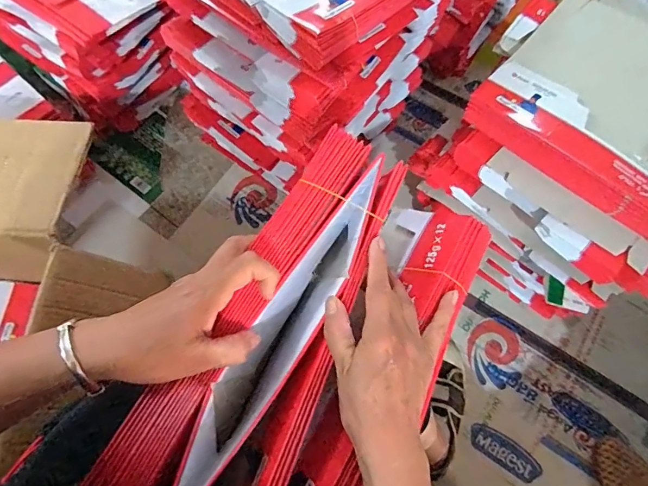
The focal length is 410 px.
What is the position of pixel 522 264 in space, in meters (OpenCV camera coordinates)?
(0.346, 0.038, 0.692)

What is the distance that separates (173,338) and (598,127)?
62.8 cm

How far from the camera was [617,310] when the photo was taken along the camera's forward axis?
2.731 ft

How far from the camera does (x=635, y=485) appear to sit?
723 mm

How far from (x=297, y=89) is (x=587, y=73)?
1.438 feet

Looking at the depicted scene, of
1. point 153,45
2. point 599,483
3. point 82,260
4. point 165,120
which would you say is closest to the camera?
point 82,260

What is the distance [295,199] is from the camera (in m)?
0.345

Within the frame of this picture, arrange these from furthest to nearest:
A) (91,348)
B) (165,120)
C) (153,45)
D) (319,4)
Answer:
(165,120) → (153,45) → (319,4) → (91,348)

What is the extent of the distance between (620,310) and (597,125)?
46.4cm

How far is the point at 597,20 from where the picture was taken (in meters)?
0.598

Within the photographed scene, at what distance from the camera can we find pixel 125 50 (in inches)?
34.30

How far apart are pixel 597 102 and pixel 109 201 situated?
98.9 centimetres

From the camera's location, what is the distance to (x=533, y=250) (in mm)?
600

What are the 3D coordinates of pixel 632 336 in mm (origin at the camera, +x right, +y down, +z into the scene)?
(625, 189, 794)

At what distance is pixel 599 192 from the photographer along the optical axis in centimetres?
50.7

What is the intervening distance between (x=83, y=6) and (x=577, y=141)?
88.3 cm

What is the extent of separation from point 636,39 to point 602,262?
356mm

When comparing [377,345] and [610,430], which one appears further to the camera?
[610,430]

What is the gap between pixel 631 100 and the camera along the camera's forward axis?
572 mm

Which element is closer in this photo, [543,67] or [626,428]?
[543,67]

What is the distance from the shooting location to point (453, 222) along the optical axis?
390mm

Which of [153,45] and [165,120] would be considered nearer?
[153,45]

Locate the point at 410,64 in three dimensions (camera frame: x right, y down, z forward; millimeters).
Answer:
(161, -329, 741)
